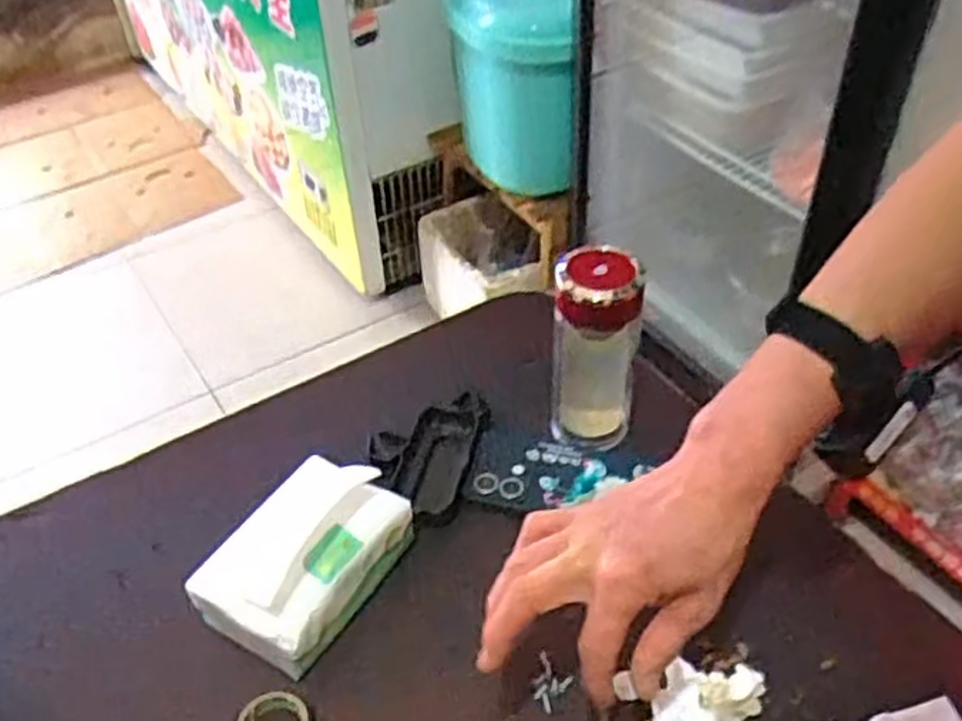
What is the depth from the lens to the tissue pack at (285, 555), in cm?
62.4
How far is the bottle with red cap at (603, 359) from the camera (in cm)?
67.9
